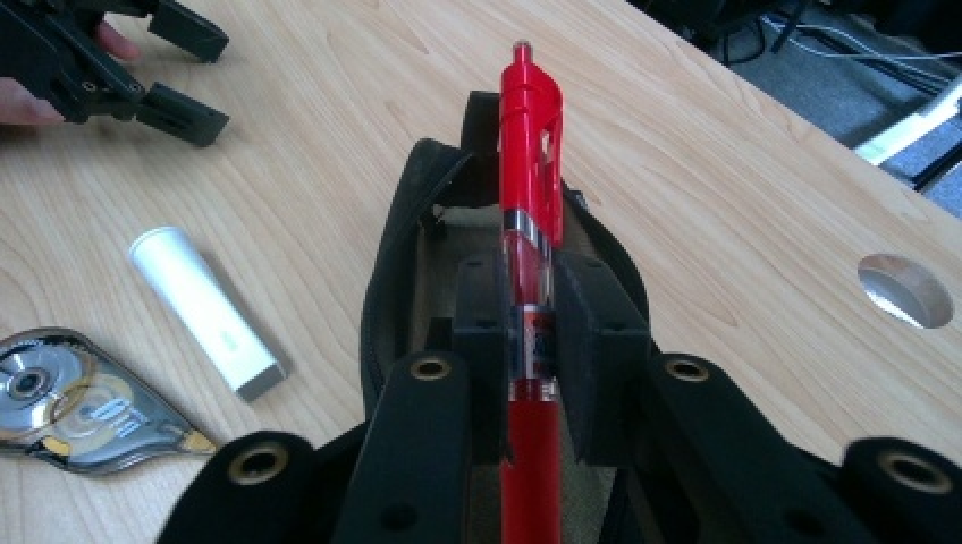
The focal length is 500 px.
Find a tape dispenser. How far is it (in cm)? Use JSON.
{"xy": [78, 402], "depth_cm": 18.6}
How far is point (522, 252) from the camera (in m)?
0.12
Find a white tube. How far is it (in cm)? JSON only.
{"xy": [205, 309], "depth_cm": 20.5}
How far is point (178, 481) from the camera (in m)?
0.19
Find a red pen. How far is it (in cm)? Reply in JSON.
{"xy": [529, 205], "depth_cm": 13.4}
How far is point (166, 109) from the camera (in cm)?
25.7
